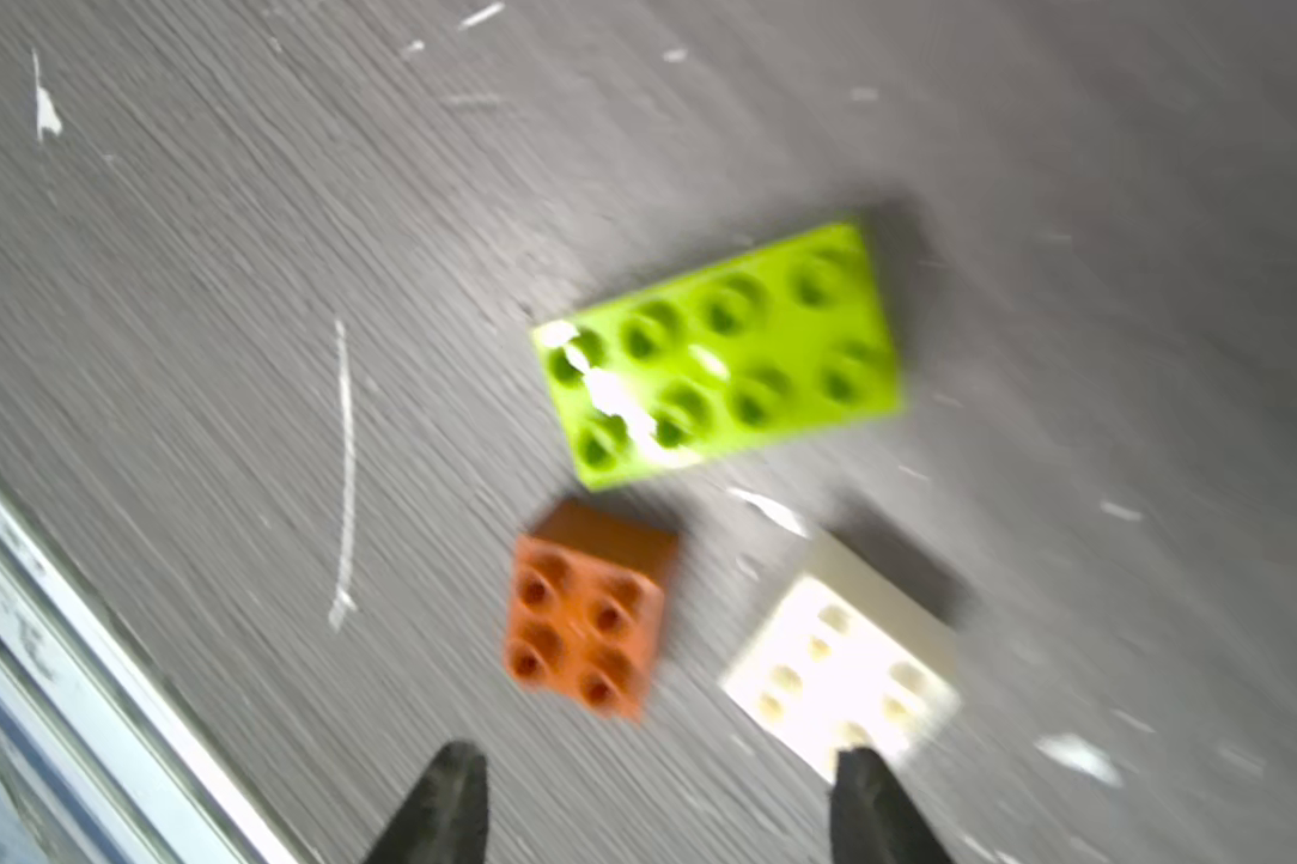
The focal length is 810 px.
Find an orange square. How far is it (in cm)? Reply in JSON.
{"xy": [592, 627], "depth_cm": 15.9}
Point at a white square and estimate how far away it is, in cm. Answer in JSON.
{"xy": [845, 671], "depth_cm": 14.8}
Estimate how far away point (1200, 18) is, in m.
0.127
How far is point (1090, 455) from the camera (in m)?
0.145
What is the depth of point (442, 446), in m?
0.188
